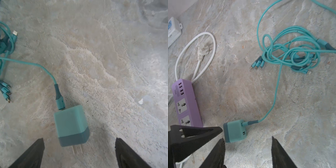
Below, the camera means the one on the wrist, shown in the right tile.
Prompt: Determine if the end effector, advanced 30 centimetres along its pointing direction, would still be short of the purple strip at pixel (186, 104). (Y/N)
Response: N.

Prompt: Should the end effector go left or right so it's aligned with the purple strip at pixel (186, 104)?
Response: Left.

